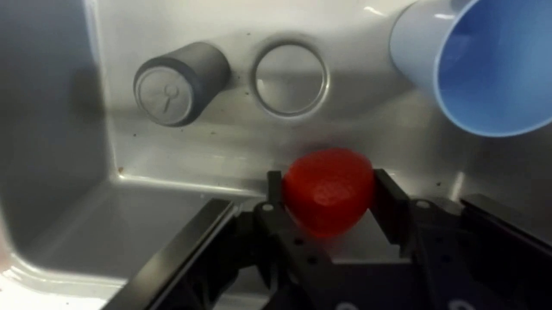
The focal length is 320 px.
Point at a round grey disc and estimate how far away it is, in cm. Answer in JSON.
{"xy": [164, 91], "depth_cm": 12.5}
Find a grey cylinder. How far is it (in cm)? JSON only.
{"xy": [181, 79], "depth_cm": 12.2}
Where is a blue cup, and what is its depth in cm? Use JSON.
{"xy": [472, 44], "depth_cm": 14.4}
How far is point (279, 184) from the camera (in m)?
0.147
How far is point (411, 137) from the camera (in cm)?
18.4
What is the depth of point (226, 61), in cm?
17.0
